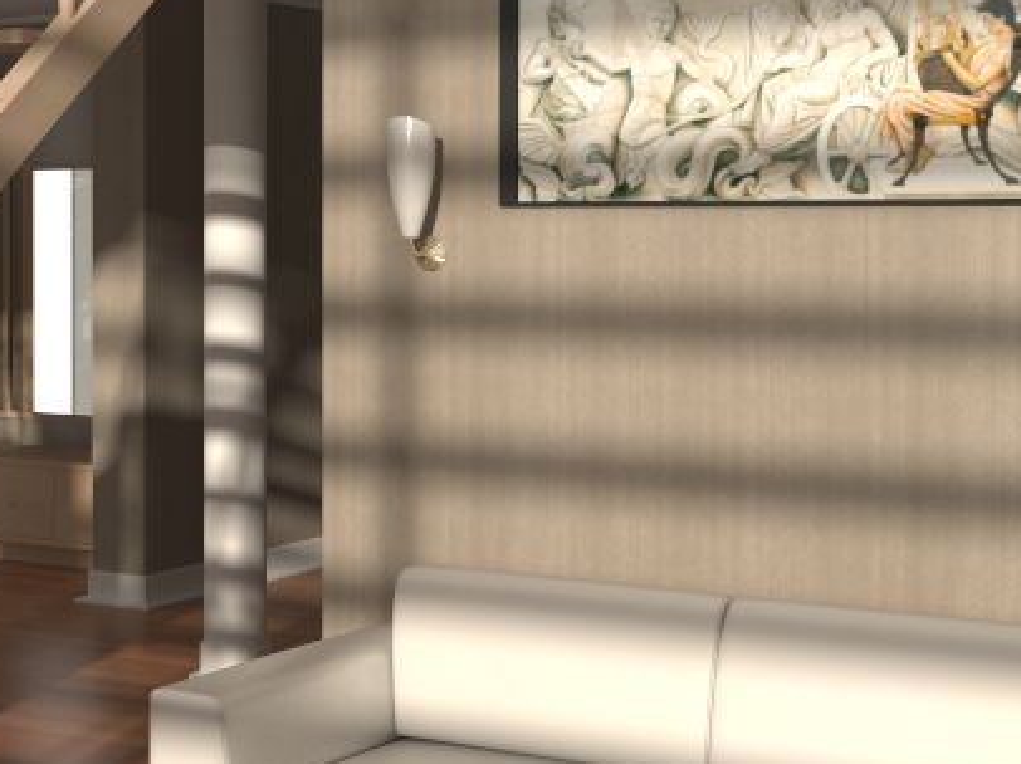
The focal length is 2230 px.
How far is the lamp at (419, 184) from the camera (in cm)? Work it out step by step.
Endpoints: (410, 115), (419, 268)
Physical span ~ 35.2 cm
Span in the image = sqrt((419 - 410)**2 + (268 - 115)**2) = 153 px
Depth = focal length * physical span / span in the image = 2230 * 35.2 / 153 = 513.0 cm
